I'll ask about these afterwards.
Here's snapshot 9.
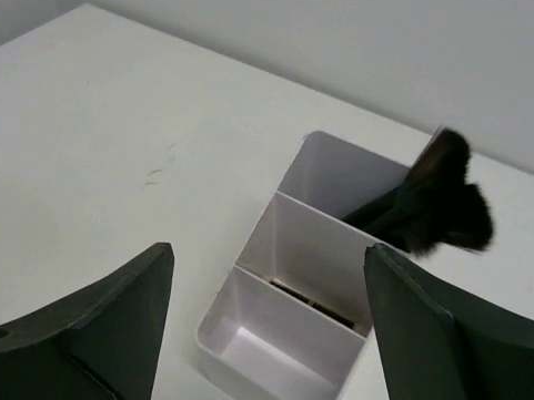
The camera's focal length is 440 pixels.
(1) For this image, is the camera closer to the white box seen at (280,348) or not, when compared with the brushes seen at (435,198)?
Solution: no
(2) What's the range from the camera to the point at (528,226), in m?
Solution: 0.409 m
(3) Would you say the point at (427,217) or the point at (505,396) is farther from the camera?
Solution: the point at (427,217)
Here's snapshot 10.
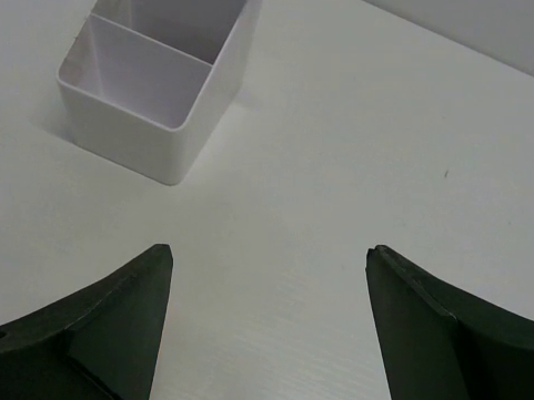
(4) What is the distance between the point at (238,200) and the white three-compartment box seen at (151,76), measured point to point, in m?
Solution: 0.114 m
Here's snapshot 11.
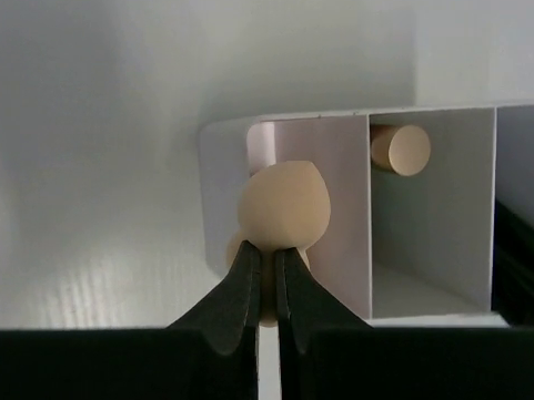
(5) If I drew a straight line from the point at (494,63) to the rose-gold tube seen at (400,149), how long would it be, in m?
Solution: 0.222 m
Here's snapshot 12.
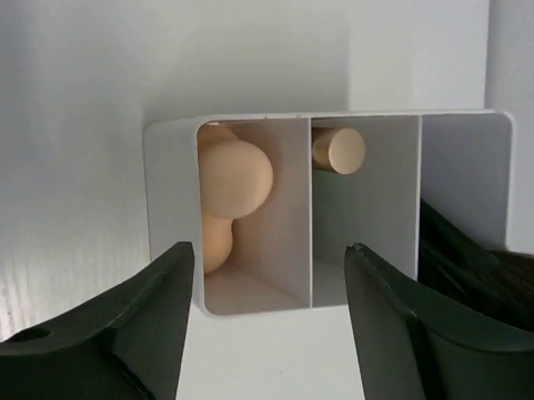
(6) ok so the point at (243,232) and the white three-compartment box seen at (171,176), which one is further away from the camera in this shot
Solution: the point at (243,232)
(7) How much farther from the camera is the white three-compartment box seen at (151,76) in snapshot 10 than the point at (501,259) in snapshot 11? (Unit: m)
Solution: 0.125 m
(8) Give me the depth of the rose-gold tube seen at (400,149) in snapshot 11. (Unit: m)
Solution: 0.175 m
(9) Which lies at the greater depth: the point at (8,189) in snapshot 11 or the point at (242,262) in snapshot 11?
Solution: the point at (8,189) in snapshot 11
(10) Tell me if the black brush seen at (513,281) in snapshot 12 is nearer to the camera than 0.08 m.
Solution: no
